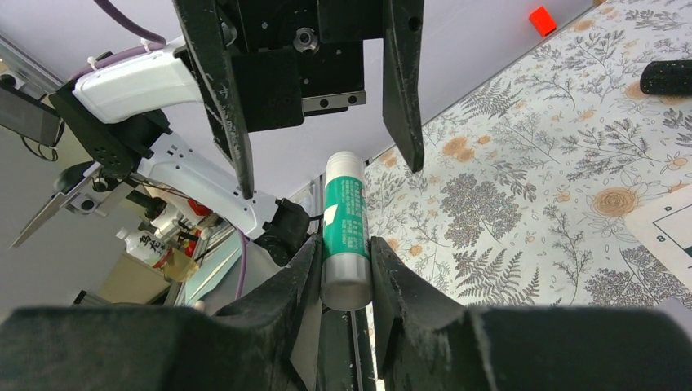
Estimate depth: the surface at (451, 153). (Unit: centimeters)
61.3
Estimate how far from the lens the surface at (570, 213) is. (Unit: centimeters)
40.3
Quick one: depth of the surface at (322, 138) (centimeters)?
83.2
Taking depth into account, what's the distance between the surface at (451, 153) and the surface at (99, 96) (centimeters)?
51.0
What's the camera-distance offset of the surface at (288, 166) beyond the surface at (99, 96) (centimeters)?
48.0
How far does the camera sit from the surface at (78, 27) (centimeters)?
65.2
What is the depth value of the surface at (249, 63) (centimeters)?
21.1
